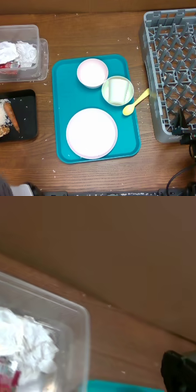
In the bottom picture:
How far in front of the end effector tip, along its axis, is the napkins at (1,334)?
About 175 millimeters.
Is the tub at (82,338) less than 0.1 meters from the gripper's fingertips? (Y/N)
N.
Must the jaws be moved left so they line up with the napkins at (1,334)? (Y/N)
Y.
